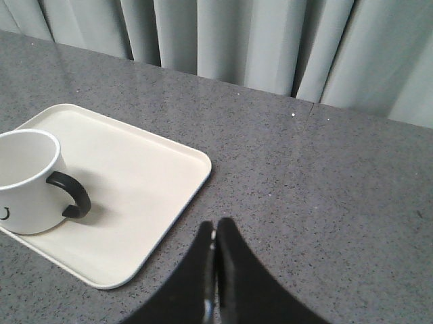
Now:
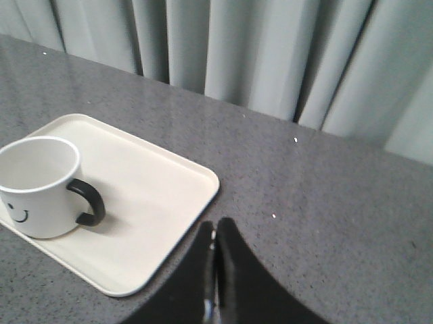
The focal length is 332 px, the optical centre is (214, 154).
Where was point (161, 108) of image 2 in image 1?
[151, 92]
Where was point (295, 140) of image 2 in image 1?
[293, 114]
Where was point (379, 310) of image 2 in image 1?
[383, 287]
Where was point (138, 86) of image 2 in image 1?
[128, 71]
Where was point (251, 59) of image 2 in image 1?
[241, 33]
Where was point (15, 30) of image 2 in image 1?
[2, 23]
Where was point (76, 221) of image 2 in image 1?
[63, 214]
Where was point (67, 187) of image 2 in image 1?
[46, 181]
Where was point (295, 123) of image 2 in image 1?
[293, 97]
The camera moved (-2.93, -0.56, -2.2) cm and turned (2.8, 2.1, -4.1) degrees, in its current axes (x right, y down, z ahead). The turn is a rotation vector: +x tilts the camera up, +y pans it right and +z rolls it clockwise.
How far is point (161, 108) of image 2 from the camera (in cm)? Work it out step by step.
Match in image 1: (151, 92)
Lens distortion: small
Corrected for the turn = (151, 92) rotated by (-2.8, -2.1, 4.1) degrees = (143, 103)
Shift in x = 143 - 161 = -18 px
Pixels from centre = 143 - 214 = -71 px
Depth = (focal length * move right - pixels from centre * move ahead) / shift = (332 * (-2.93) - (-71) * (-2.2)) / (-18) = (-972.76 - 156.2) / (-18) = -1128.96 / (-18) = 62.7 cm
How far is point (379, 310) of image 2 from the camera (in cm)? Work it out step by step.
Match in image 1: (383, 287)
Lens distortion: small
Corrected for the turn = (383, 287) rotated by (-2.8, -2.1, 4.1) degrees = (361, 315)
Shift in x = 361 - 379 = -18 px
Pixels from centre = 361 - 214 = 147 px
Depth = (focal length * move right - pixels from centre * move ahead) / shift = (332 * (-2.93) - 147 * (-2.2)) / (-18) = (-972.76 - (-323.4)) / (-18) = -649.36 / (-18) = 36.1 cm
